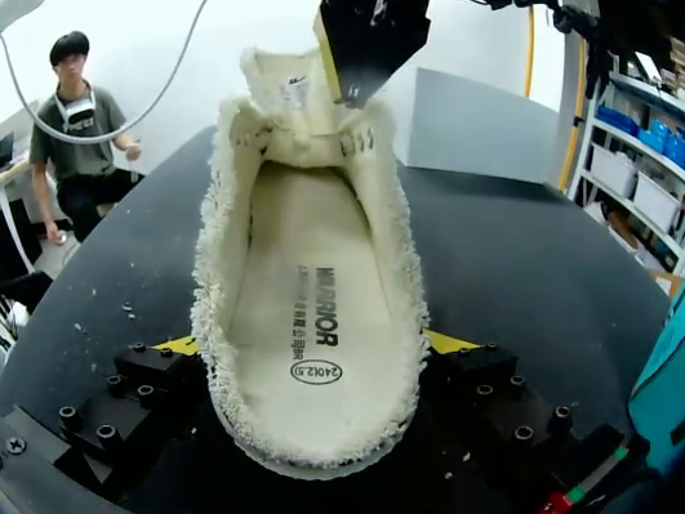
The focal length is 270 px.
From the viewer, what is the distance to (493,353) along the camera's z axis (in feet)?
0.24

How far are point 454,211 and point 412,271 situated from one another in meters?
0.19

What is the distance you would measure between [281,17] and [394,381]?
1.64 meters

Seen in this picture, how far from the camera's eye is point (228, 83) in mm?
1188

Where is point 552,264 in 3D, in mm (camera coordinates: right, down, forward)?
(192, 11, 194)

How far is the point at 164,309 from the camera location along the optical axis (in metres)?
0.13

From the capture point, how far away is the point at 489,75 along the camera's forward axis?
1298 mm

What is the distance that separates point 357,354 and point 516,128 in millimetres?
423

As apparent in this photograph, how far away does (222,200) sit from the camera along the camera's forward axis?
8.8cm

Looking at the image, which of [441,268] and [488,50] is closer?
[441,268]

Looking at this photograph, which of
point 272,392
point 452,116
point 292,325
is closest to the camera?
point 272,392

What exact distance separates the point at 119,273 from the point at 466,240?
27.0cm

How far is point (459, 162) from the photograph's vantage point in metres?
0.36

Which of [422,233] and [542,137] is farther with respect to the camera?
[542,137]

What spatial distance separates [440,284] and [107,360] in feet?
0.66

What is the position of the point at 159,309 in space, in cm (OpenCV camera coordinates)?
(-10.2, 3.2, 12.8)

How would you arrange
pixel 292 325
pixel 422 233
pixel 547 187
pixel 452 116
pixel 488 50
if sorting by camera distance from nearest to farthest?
pixel 292 325
pixel 422 233
pixel 452 116
pixel 547 187
pixel 488 50

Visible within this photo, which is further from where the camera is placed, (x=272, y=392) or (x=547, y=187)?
(x=547, y=187)

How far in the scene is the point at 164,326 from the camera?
4.72 inches

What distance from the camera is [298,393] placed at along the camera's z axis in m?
0.08

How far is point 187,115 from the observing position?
48.60 inches

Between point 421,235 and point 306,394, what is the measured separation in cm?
16.9

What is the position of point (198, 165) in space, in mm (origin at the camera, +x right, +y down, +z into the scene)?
(-200, -126, 326)
